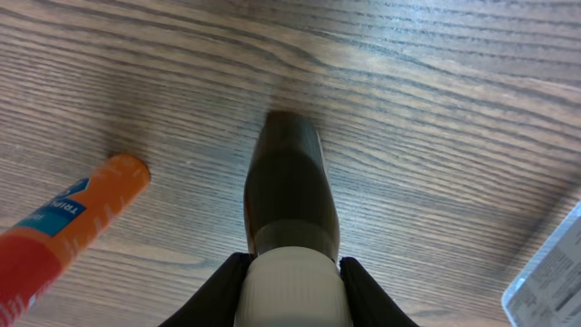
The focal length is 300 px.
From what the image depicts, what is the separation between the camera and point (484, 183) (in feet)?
0.543

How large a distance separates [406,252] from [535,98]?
11.3 cm

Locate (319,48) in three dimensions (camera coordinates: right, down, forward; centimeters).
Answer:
(1.3, -5.6, 14.1)

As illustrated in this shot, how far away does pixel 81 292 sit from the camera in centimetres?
24.4

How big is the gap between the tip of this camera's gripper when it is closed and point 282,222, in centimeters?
1.6

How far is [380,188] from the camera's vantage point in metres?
0.173

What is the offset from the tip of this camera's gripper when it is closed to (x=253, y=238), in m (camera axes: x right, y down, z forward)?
(-0.012, -0.009, 0.002)

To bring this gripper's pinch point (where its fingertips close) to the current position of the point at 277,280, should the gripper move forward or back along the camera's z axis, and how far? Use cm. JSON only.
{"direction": "back", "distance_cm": 2.3}

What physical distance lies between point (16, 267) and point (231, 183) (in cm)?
10.1

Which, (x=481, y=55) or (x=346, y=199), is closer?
(x=481, y=55)

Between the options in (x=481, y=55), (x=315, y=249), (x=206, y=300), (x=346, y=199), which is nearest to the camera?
(x=206, y=300)

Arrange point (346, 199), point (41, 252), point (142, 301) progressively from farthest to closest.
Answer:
point (142, 301) → point (346, 199) → point (41, 252)

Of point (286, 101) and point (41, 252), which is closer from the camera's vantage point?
point (41, 252)

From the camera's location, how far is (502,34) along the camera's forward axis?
131 mm

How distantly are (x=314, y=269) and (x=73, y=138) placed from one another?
0.578 feet

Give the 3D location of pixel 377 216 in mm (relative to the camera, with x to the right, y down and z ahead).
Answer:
(52, 32, 183)

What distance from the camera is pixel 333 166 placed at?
169 millimetres

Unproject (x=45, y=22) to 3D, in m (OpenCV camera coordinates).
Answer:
(-0.124, -0.072, 0.147)

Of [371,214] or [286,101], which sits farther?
[371,214]

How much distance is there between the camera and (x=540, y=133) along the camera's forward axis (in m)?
0.150

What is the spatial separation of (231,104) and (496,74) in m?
0.131

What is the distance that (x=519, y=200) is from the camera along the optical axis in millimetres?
169

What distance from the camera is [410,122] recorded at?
6.05 inches

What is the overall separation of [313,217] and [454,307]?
0.182m

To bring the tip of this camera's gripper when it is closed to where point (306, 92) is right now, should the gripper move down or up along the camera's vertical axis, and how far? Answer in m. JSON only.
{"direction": "up", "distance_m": 0.071}

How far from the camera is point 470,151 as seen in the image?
0.158 metres

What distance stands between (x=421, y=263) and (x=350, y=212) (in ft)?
0.210
